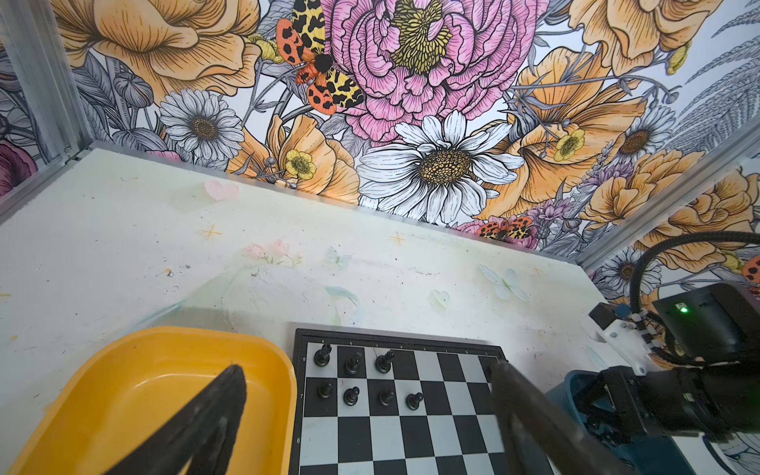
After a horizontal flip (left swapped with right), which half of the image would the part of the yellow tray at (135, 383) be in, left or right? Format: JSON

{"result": "right"}

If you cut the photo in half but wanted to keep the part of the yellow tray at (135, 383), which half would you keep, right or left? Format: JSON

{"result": "left"}

